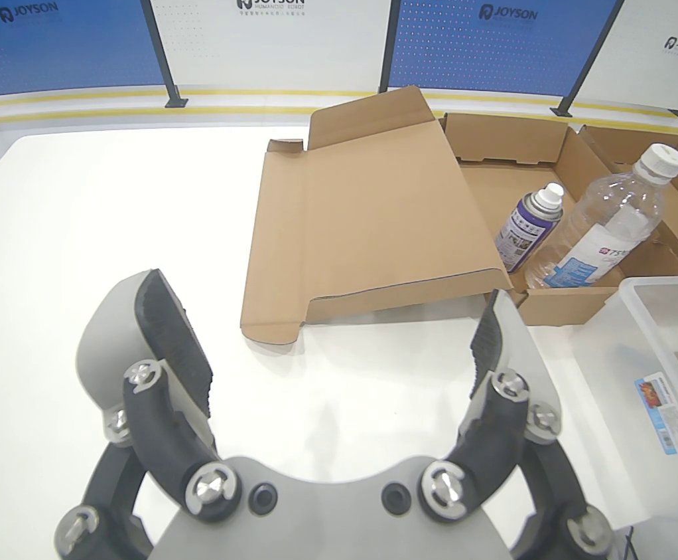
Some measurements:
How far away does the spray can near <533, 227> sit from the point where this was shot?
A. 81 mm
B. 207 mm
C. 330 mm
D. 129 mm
C
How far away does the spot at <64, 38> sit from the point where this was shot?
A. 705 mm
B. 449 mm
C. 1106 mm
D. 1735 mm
D
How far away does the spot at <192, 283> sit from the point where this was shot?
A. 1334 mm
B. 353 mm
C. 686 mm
B
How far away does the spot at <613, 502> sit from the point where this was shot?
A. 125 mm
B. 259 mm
B
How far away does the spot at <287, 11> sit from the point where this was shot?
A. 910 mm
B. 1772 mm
B
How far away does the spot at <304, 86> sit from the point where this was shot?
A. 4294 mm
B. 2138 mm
B
